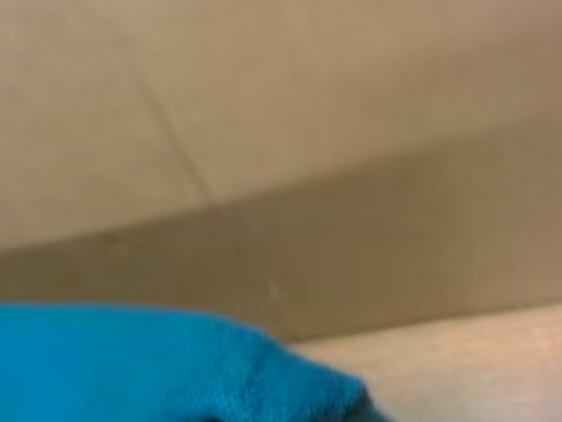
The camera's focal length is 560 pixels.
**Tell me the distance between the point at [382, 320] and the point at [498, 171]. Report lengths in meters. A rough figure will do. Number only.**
0.22

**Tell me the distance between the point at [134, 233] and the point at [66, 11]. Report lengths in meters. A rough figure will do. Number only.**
0.20

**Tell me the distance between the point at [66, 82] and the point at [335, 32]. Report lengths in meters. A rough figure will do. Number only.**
0.17

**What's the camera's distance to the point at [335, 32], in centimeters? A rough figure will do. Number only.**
33

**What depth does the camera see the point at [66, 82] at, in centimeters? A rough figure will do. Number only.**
36

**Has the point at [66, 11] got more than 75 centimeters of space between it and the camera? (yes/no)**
no

